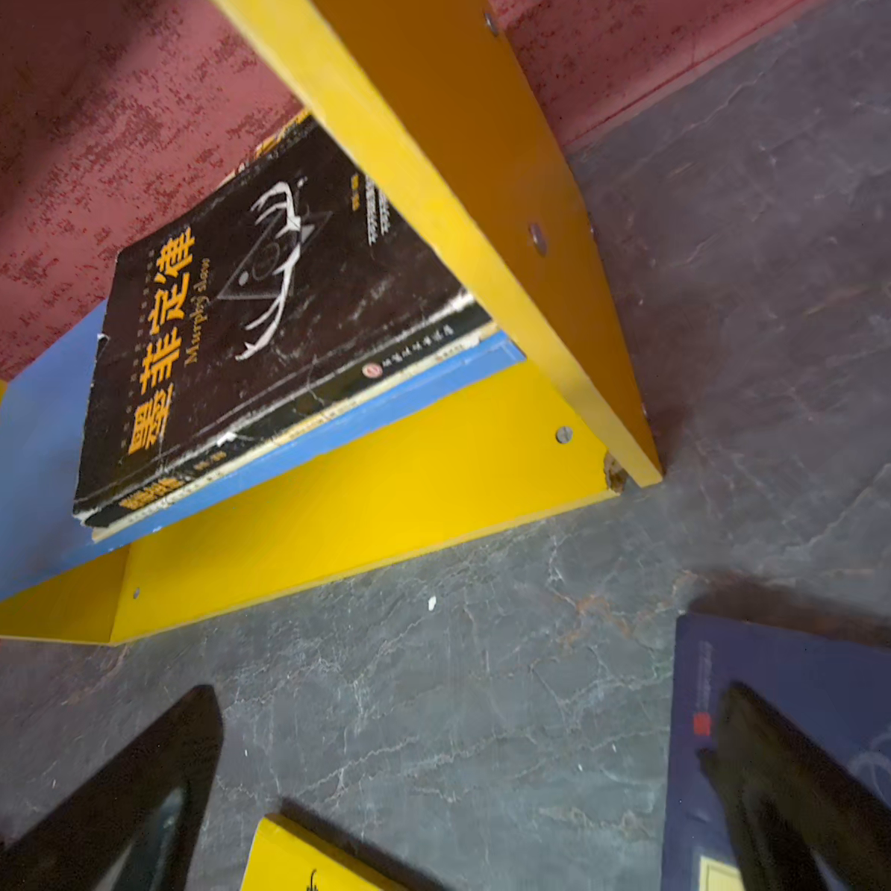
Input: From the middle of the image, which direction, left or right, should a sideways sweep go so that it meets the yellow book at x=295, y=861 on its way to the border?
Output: Left.
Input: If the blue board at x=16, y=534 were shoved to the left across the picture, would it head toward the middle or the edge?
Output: The edge.
